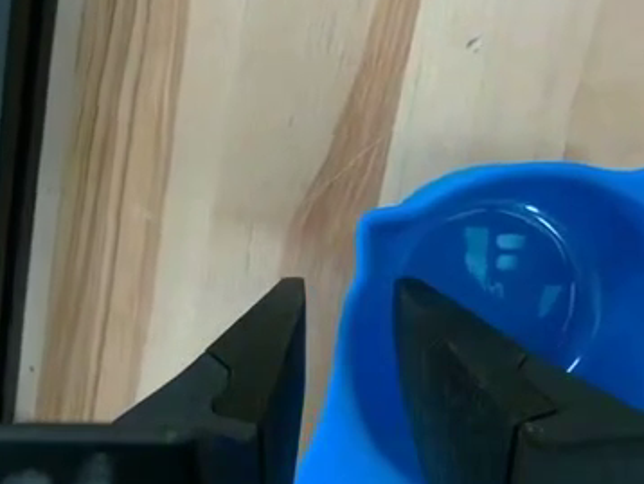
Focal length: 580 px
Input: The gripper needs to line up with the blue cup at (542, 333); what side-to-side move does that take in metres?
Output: Right by 0.052 m
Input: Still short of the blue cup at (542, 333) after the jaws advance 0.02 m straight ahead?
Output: Yes
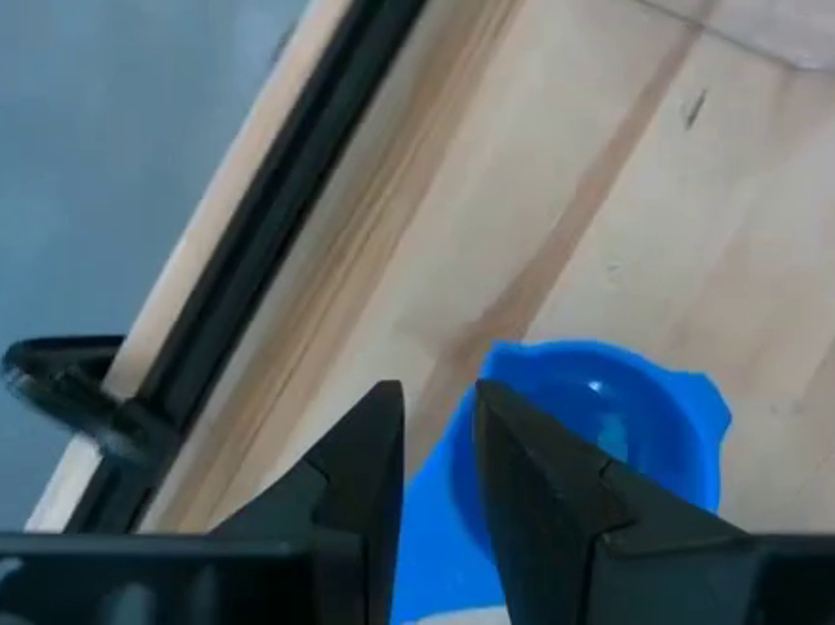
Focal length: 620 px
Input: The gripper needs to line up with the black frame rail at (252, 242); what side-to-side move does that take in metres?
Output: Left by 0.062 m
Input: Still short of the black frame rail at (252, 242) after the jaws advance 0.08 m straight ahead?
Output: Yes
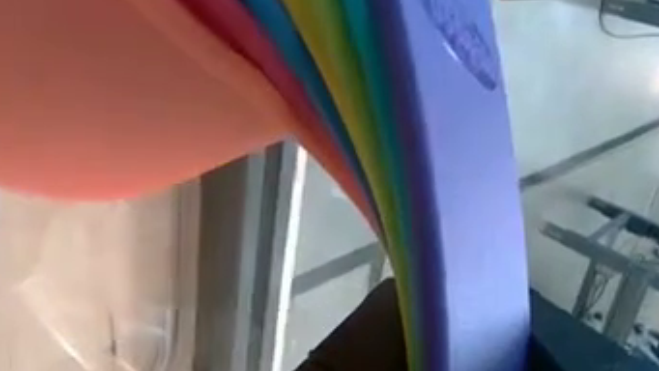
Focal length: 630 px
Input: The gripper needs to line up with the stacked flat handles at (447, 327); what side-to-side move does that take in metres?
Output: Left by 0.005 m
